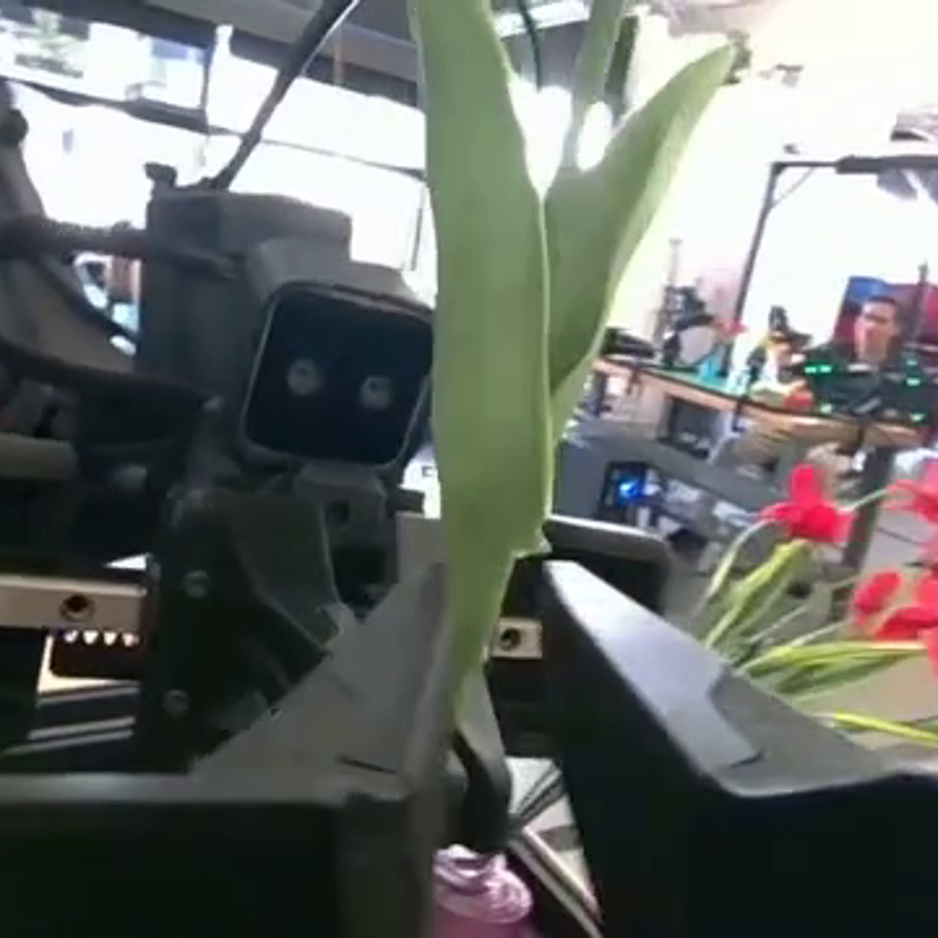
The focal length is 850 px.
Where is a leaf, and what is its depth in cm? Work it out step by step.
Pixel: (493, 444)
Endpoints: (436, 330), (545, 324)
Size in the image = sqrt((545 - 436)**2 + (330 - 324)**2) = 109 px
Real size ~ 1.3 cm
Distance from the camera = focal length * real size / size in the image = 850 * 1.3 / 109 = 10.1 cm
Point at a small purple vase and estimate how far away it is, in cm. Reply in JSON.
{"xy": [480, 895], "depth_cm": 40.1}
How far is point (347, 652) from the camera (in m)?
0.077
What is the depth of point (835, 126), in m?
4.670
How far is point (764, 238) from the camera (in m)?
4.321
